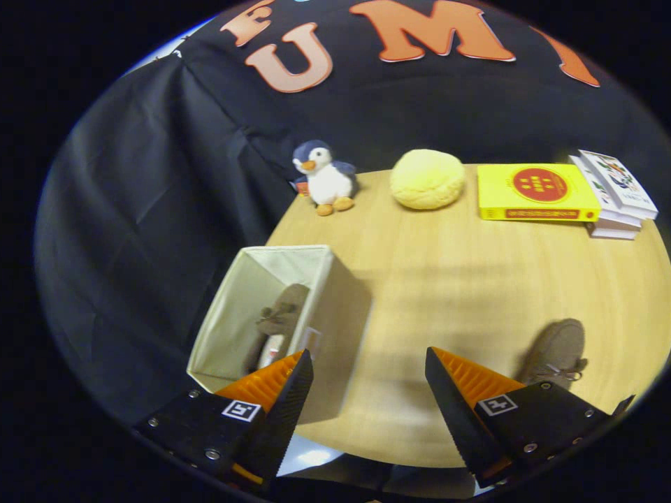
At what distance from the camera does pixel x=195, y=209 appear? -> 32 in
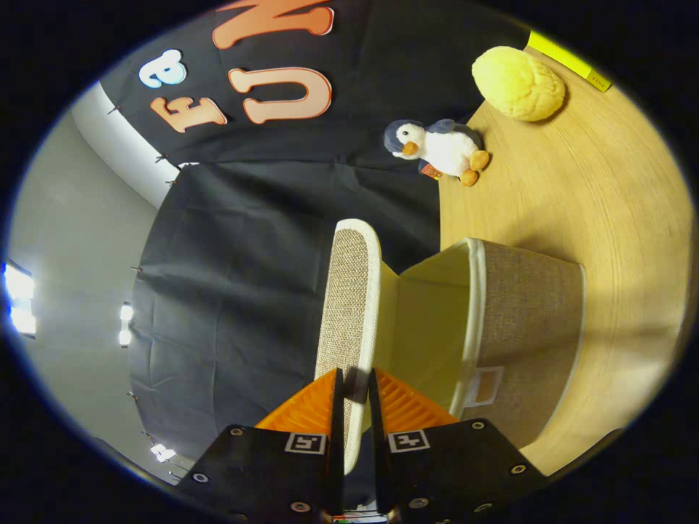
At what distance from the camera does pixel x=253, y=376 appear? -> 31 in
